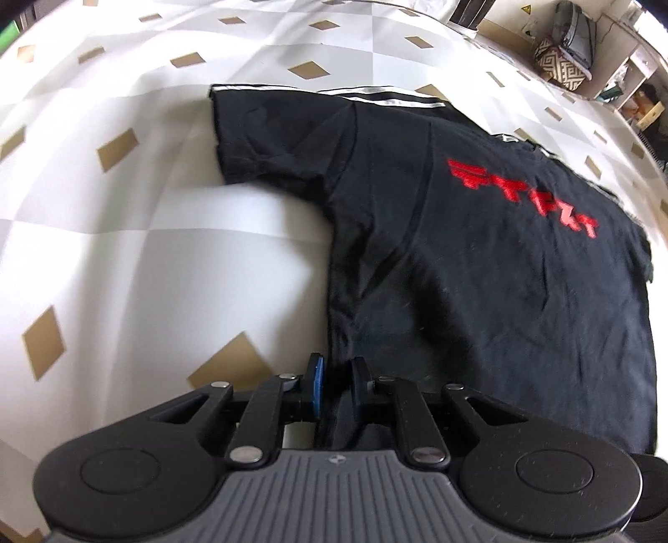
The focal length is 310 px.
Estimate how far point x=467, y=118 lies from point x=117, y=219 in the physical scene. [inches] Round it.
Around 15 inches.
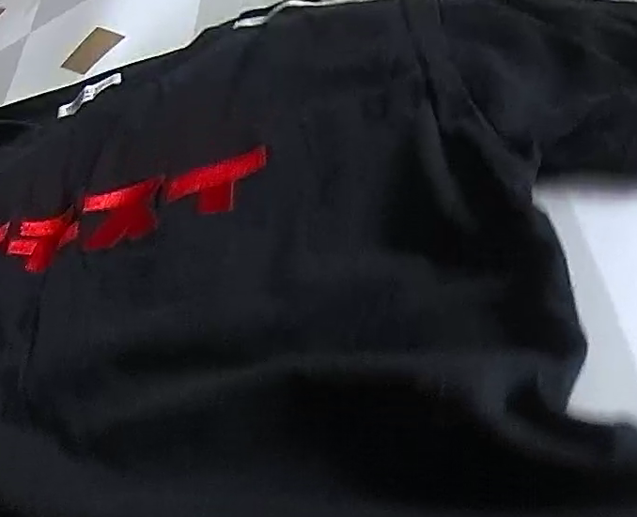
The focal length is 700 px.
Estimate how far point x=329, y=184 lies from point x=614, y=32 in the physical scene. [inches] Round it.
Around 6 inches.
